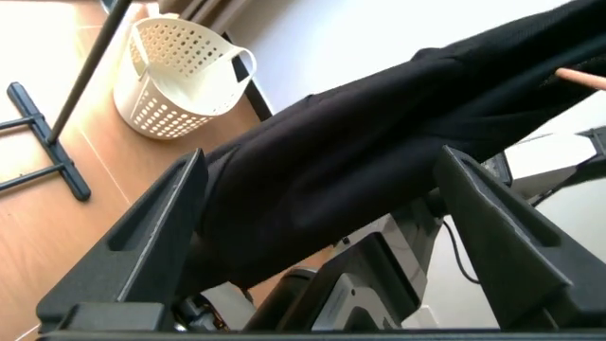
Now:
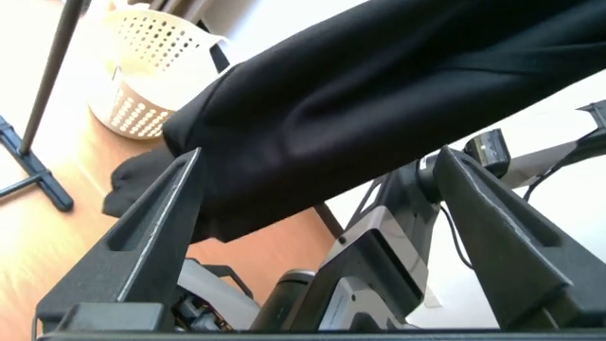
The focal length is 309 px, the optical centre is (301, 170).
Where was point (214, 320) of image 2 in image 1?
[213, 321]
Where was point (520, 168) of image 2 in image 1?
[522, 188]
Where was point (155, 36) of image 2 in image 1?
[182, 43]
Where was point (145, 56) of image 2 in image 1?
[171, 61]
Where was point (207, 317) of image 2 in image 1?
[207, 317]
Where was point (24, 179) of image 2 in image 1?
[48, 167]
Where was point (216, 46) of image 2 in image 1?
[237, 57]
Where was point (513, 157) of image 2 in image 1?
[516, 178]
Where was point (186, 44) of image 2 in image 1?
[210, 53]
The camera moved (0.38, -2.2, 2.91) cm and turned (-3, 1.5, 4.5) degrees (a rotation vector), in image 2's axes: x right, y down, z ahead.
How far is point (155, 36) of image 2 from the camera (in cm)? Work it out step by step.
In image 1: (182, 43)
Lens distortion: small
Without the rotation = (182, 43) rotated by (3, -1.5, -4.5) degrees = (159, 33)
Parallax in x = 159 - 155 = 4 px, too small to triangulate
Depth by eye: about 112.7 cm
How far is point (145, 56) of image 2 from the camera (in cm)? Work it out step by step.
In image 1: (171, 61)
Lens distortion: small
Without the rotation = (171, 61) rotated by (3, -1.5, -4.5) degrees = (150, 52)
Parallax in x = 150 - 145 = 5 px, too small to triangulate
Depth by eye: about 116.5 cm
